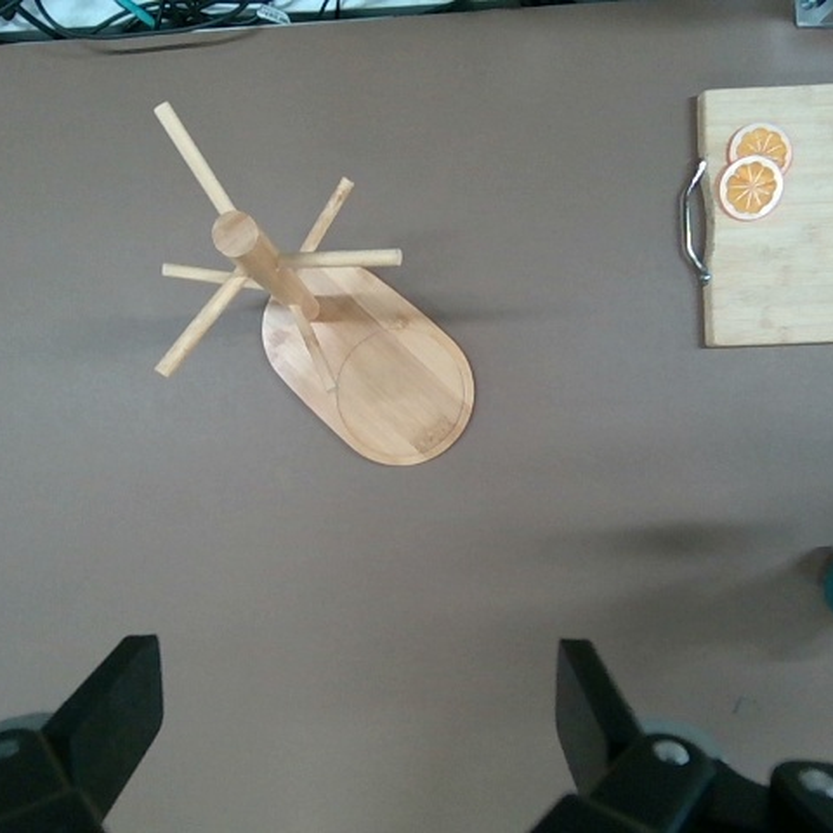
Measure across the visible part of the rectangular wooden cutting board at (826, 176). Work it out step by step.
Real span ≈ 23.7 cm
Edges: (823, 85), (832, 340)
Apparent span = √((832 − 823)² + (340 − 85)²) = 255 px
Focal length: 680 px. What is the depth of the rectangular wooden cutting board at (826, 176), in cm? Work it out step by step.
Depth = focal length × real span / apparent span = 680 × 23.7 / 255 = 63.2 cm
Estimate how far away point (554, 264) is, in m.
0.64
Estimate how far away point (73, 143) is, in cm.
63.2
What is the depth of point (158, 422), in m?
0.64
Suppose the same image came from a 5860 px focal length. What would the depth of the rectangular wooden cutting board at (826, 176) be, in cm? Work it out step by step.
Depth = focal length × real span / apparent span = 5860 × 23.7 / 255 = 544.6 cm
